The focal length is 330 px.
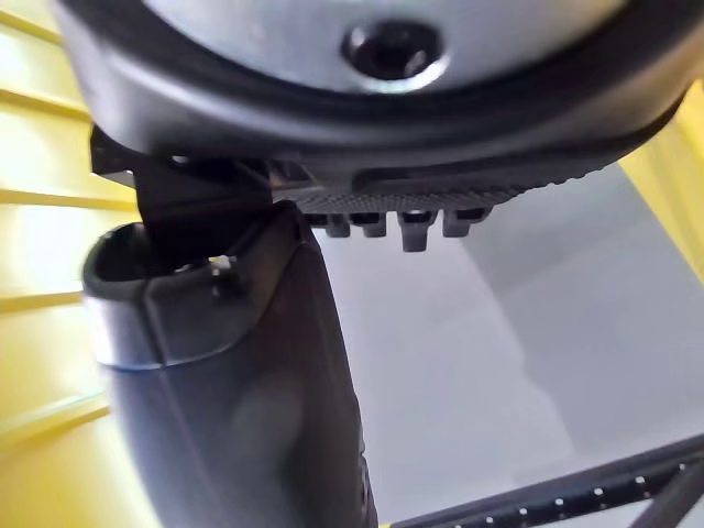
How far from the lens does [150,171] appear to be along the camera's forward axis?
0.061 m

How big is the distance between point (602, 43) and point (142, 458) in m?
0.099

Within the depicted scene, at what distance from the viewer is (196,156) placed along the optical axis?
5.8 centimetres

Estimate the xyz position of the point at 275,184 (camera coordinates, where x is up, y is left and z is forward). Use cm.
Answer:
(1.8, 1.8, 7.2)

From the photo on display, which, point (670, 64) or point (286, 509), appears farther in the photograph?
point (286, 509)

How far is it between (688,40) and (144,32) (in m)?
0.072

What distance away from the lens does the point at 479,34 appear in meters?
0.043

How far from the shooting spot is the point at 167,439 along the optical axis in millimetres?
59

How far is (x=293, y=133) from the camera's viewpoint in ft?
0.169

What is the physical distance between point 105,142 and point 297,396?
0.059 meters

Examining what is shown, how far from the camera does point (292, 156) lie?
56mm

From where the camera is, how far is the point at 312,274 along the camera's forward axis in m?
0.074

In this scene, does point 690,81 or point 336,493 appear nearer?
point 690,81

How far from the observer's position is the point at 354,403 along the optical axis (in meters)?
0.091

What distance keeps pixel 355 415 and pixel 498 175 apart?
6.7 centimetres

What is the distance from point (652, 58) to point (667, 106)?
12 mm

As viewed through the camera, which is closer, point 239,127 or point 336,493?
point 239,127

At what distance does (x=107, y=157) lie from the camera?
6.2 cm

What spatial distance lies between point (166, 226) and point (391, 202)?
1.95 inches

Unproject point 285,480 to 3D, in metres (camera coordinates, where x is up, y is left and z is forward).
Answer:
(-0.041, 0.014, 0.064)

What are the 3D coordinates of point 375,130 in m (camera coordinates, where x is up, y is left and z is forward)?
(0.022, -0.003, 0.052)
